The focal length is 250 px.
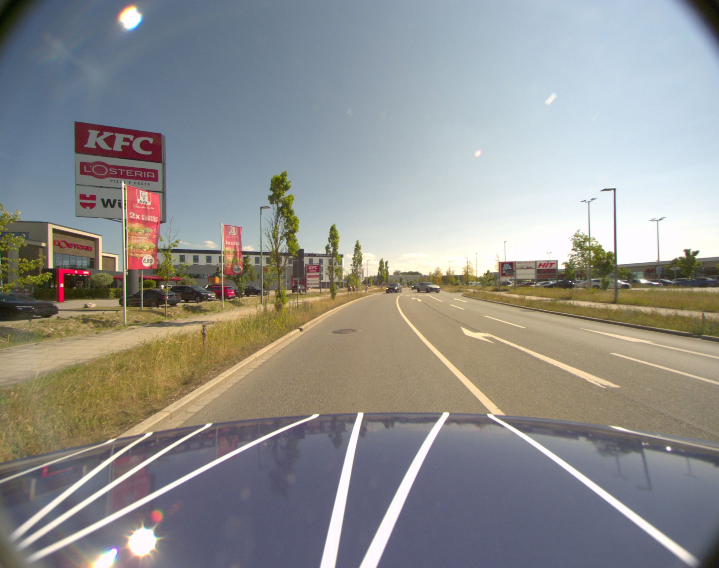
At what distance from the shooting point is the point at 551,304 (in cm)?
1586

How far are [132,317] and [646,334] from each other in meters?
25.2

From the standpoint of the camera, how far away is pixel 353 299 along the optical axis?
77.3 feet

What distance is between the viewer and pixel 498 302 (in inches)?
749

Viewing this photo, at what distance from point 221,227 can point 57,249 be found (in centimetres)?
3218

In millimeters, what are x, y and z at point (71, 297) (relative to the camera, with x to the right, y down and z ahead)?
(-33711, 1219, 29442)

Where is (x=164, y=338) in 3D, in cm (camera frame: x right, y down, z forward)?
(-603, 159, 775)

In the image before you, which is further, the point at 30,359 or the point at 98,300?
the point at 98,300

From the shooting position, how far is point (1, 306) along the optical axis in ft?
41.4

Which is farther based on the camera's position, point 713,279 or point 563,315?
point 713,279

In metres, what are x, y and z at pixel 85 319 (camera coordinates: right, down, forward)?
(-15.51, 1.85, 14.19)

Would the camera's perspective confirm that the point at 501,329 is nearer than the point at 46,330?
Yes

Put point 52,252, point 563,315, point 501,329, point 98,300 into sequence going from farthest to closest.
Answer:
point 52,252
point 98,300
point 563,315
point 501,329

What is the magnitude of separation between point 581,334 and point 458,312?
230 inches

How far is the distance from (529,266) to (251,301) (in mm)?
39594

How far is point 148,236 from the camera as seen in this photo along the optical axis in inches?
496

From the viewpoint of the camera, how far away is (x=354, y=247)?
31734 mm

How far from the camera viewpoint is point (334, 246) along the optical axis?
69.2 feet

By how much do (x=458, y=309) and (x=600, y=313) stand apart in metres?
6.30

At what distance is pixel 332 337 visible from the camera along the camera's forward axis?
798 centimetres

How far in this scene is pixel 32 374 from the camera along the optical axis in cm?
472

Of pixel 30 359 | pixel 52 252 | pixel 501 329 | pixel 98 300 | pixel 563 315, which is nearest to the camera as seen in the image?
pixel 30 359

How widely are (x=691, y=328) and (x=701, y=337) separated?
45 cm
